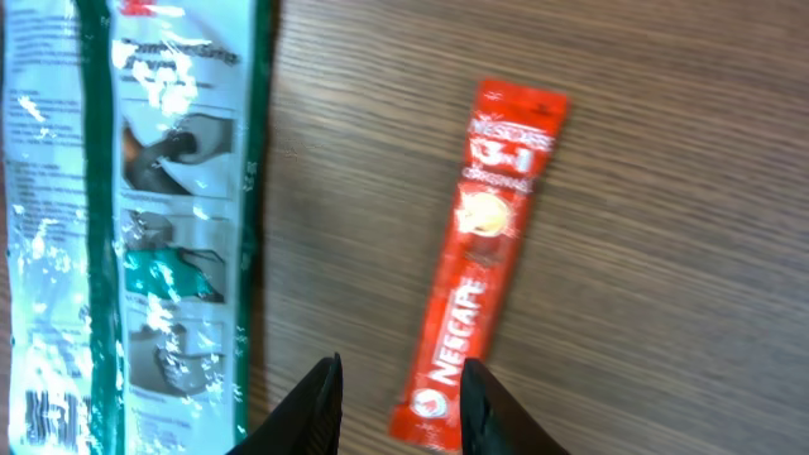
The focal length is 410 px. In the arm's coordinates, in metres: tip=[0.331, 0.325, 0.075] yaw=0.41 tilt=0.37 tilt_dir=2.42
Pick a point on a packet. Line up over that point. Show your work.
Packet: pixel (518, 115)
Spot straight below the gripper: (430, 295)
Gap right in the image: about 0.032 m
Gap up in the image: about 0.071 m
Image right, in the arm's axes = (cos(yaw), sin(yaw)) = (cos(0.41), sin(0.41)) = (0.917, 0.399)
Image up, in the arm's axes = (-sin(yaw), cos(yaw)) = (-0.399, 0.917)
Move = gap right * image right + gap up * image up = 0.032 * (0.917, 0.399) + 0.071 * (-0.399, 0.917) = (0.001, 0.078) m
Target = tip + move = (0.331, 0.325) + (0.001, 0.078) = (0.332, 0.403) m
Distance to move = sqrt(0.001^2 + 0.078^2) = 0.078 m
Lined up before moving (within 0.02 m)? 0.078 >= 0.02, so no
